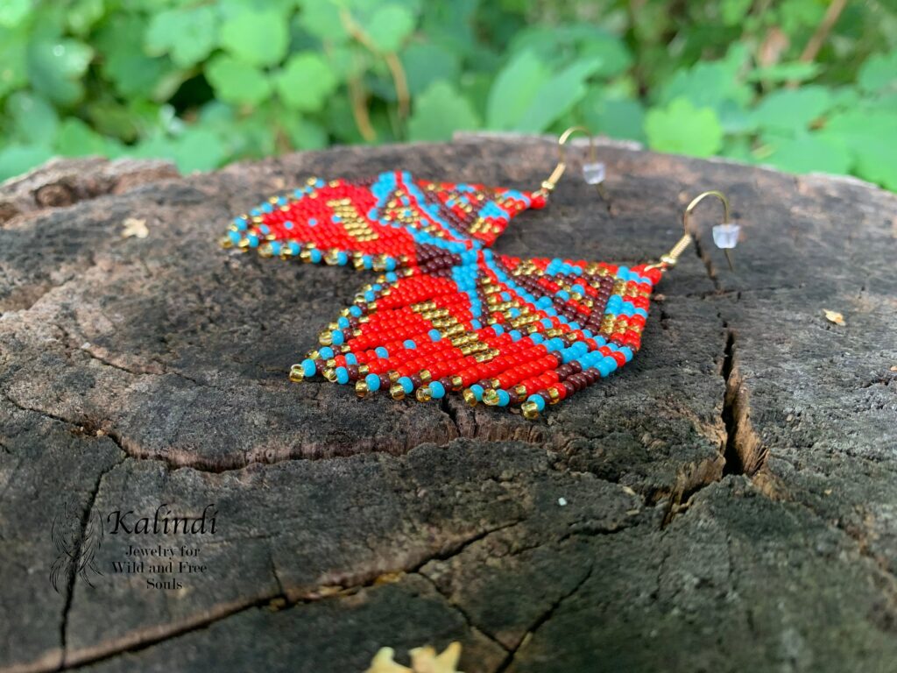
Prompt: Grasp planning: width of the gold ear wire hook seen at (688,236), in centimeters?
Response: 1.2cm.

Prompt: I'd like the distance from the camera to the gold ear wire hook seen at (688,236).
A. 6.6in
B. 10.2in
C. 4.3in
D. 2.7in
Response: A

